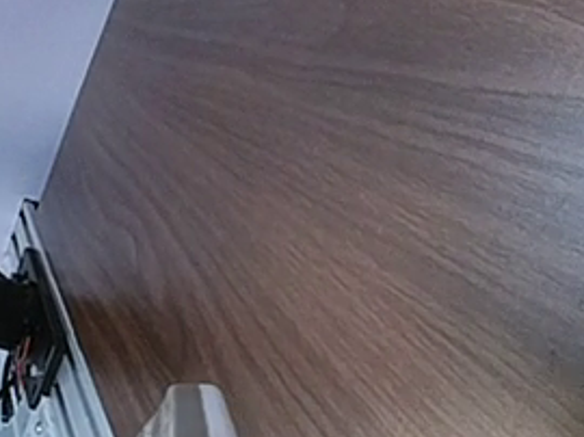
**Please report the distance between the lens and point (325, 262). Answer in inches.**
Looks like 11.6 inches.

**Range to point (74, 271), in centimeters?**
56.8 centimeters, roughly.

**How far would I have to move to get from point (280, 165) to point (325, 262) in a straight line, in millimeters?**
Roughly 69 millimeters.

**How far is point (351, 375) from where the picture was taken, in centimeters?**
That's 26.1 centimeters.

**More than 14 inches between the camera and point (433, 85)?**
no

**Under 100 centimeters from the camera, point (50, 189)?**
yes

